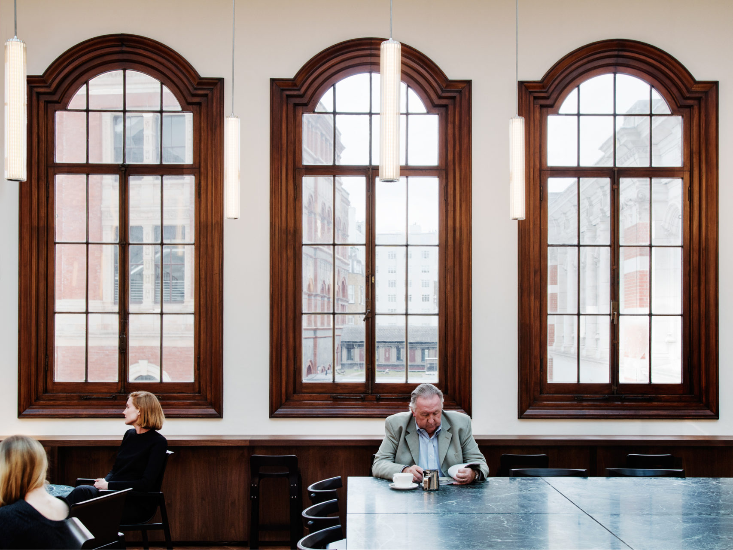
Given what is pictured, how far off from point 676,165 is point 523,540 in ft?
14.2

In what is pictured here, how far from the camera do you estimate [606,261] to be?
5.89 metres

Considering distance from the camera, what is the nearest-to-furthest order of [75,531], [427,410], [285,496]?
[75,531], [427,410], [285,496]

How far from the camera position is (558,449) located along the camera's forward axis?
17.9 ft

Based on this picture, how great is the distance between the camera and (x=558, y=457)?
5457mm

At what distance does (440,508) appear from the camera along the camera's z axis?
3402 mm

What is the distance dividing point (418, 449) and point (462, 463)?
316 millimetres

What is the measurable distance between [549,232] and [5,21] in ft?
17.1

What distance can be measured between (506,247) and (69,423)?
4.13m

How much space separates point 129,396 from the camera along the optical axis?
4816 mm

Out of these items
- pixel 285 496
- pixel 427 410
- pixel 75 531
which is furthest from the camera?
pixel 285 496

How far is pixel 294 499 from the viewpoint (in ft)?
16.4

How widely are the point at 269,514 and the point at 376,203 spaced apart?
2.85 m

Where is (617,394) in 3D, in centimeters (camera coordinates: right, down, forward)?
(226, 108, 579)

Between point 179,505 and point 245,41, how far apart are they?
4.06 meters

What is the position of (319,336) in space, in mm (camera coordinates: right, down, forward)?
(-424, 554, 5812)

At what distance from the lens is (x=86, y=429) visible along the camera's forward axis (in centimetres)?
557

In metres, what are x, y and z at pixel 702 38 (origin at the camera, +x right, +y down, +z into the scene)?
(3.08, -2.16, 5.87)

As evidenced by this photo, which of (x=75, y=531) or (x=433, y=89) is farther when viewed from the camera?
(x=433, y=89)

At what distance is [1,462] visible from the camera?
2.90 m

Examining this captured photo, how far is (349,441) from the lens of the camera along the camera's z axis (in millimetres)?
5316

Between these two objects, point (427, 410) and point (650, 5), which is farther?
point (650, 5)

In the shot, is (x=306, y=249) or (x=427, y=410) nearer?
(x=427, y=410)
